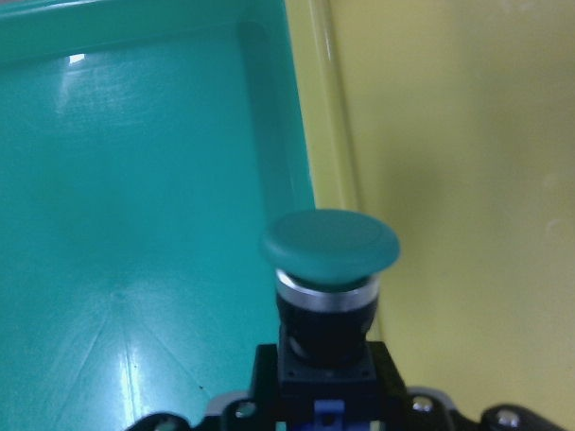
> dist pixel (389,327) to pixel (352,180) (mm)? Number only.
79
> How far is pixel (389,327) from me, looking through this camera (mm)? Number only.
230
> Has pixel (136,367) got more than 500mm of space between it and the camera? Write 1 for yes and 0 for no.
0
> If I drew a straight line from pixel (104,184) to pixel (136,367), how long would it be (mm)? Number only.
99
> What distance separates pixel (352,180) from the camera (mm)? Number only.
228
